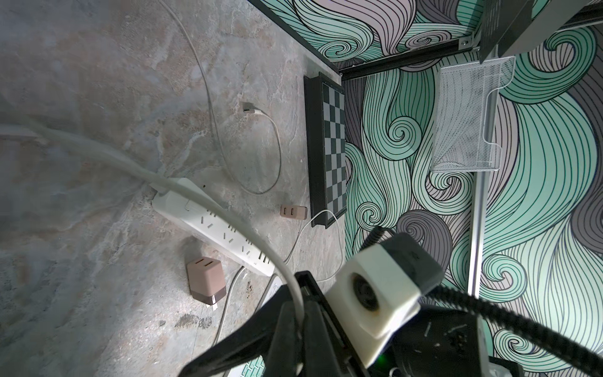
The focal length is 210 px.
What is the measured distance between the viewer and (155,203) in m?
0.23

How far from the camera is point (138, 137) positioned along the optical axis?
21.7 cm

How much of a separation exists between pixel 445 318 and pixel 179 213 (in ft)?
0.87

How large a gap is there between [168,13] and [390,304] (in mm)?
337

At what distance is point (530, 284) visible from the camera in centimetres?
61.9

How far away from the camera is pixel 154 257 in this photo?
0.766 feet

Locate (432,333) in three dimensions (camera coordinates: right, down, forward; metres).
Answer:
(0.110, 0.107, 0.171)

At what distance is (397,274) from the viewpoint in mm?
103

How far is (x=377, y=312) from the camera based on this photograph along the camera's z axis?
102 millimetres

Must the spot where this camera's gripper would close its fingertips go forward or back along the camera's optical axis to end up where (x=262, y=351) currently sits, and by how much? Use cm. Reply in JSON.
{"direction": "forward", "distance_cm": 4.5}

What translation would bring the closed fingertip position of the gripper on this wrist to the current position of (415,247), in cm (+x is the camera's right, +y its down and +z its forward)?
(6.3, -2.3, 1.8)

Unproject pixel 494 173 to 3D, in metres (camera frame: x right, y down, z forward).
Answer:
(0.575, -0.051, 0.616)

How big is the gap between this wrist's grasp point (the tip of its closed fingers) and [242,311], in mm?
305

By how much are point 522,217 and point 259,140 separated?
0.76m

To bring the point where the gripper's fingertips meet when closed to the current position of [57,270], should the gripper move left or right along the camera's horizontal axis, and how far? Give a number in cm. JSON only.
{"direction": "left", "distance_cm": 19.5}

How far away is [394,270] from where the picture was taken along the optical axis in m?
0.10

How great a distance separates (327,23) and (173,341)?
24.64 inches

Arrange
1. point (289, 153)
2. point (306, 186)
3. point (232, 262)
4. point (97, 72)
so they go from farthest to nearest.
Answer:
point (306, 186), point (289, 153), point (232, 262), point (97, 72)

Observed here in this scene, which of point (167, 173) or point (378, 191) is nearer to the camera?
point (167, 173)

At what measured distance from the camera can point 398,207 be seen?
0.78 metres

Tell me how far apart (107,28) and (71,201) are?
151mm

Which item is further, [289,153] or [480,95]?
[480,95]

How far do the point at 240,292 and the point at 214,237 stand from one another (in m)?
0.13

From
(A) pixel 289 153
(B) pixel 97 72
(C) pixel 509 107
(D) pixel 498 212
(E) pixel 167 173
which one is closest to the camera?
(B) pixel 97 72

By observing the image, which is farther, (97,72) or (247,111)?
(247,111)

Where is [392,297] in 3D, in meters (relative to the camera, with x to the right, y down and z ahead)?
(0.043, 0.045, 0.096)

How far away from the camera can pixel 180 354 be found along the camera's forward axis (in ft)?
0.86
